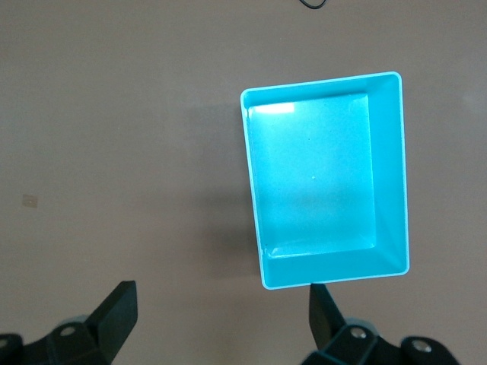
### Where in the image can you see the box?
<399, 175>

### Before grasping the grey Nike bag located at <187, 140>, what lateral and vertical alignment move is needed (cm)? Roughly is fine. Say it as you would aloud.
Not in the image

